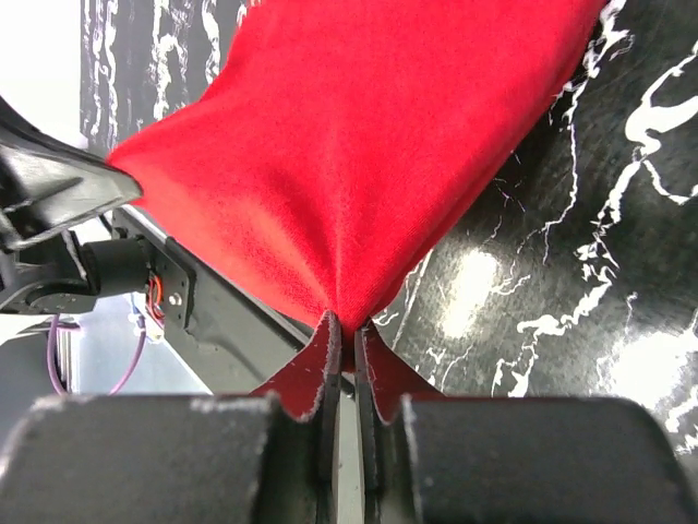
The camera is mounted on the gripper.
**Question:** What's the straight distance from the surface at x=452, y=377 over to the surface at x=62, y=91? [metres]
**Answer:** 0.668

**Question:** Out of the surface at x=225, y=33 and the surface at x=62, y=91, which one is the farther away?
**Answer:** surface at x=62, y=91

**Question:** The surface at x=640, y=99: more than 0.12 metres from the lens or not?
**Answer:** Yep.

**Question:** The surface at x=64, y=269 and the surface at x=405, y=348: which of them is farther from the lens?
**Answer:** surface at x=64, y=269

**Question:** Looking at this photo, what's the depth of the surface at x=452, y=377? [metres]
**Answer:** 0.254

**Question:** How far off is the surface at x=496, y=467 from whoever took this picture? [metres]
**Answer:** 0.031

